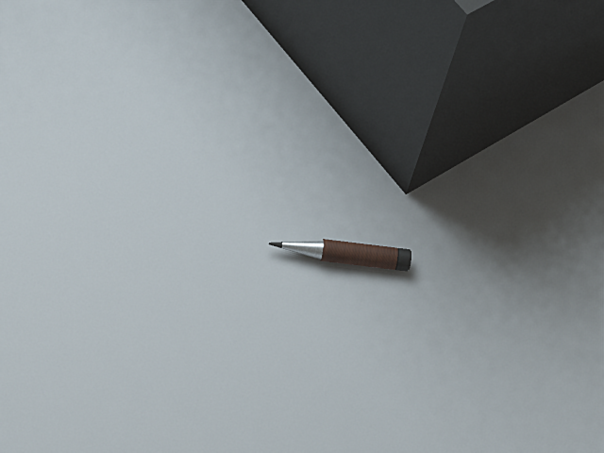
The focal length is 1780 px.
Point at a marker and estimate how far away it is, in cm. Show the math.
Pixel: (351, 253)
Endpoints: (269, 243), (410, 260)
Size in the image = √((410 − 269)² + (260 − 243)²) = 142 px
True size ≈ 10.3 cm
Depth = focal length × true size / size in the image = 1780 × 10.3 / 142 = 129.1 cm
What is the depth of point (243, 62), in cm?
138.0
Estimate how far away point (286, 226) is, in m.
1.309
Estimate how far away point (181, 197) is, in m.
1.310
